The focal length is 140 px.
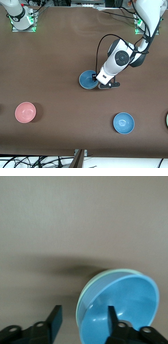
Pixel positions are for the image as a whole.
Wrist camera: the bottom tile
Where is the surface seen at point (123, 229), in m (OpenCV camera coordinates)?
(0.073, -0.056, 0.246)

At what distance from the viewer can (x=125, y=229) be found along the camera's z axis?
0.807 ft

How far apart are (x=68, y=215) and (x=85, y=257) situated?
0.077m

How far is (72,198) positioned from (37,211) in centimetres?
5.9

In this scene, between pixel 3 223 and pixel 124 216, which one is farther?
pixel 124 216

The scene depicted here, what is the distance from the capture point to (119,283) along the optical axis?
0.751 ft

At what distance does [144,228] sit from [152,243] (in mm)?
34

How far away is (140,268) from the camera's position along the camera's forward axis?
10.43 inches

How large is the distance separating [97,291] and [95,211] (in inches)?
5.39

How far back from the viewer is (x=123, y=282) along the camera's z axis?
0.736 ft

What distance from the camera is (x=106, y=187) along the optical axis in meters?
0.229

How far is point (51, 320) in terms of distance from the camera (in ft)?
0.411

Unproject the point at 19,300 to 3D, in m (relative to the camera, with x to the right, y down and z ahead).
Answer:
(-0.113, 0.070, 0.243)

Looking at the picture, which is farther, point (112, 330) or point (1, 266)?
point (1, 266)

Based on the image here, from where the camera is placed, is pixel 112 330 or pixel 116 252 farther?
pixel 116 252

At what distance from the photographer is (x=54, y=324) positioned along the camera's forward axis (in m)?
0.131

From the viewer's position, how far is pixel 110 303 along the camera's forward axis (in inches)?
9.63

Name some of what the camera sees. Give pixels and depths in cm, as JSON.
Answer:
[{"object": "green bowl", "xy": [89, 283], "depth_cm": 21.4}]
